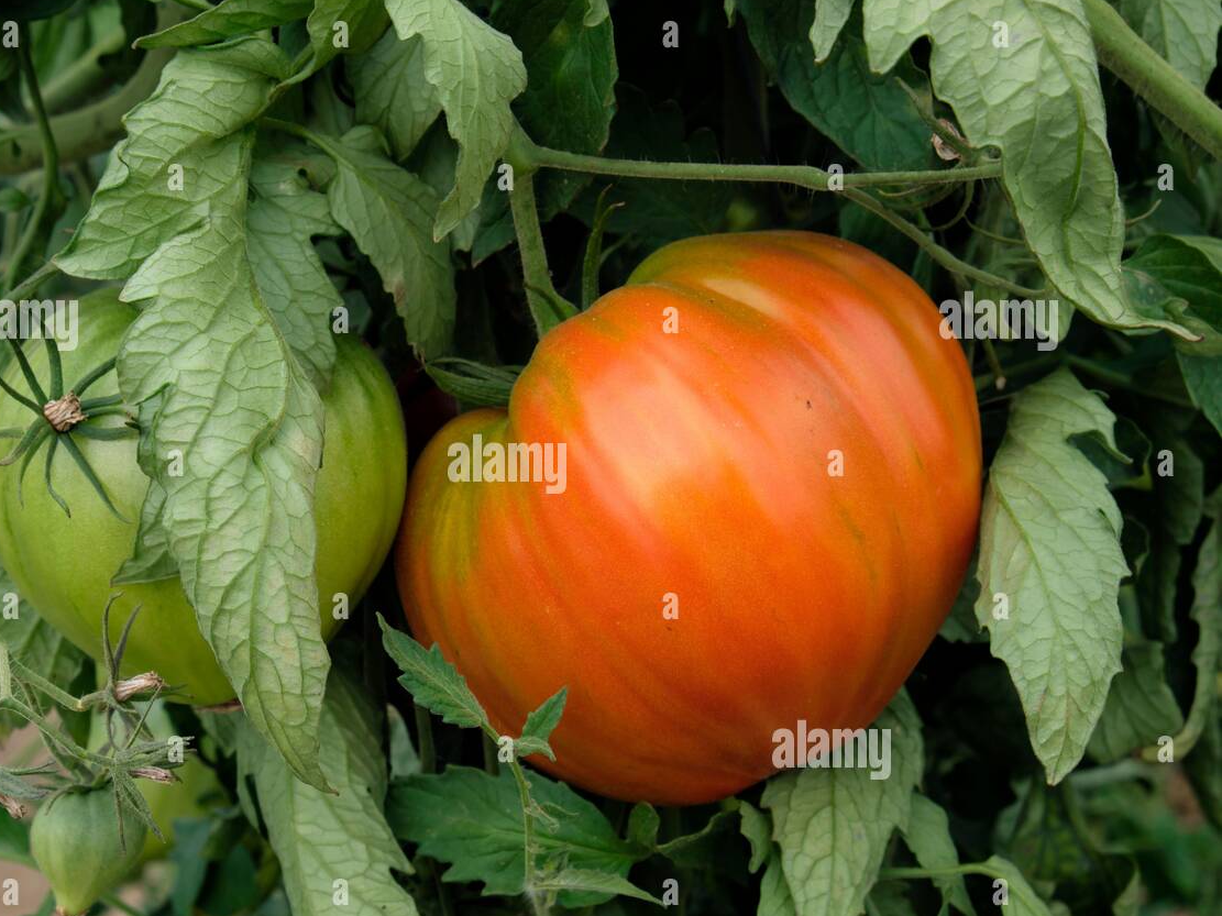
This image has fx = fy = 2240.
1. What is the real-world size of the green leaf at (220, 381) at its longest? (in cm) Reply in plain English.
12.1 centimetres, roughly.
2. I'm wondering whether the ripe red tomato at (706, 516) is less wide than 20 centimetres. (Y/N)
Y.
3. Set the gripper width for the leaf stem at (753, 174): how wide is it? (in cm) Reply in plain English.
It measures about 0.3 centimetres.
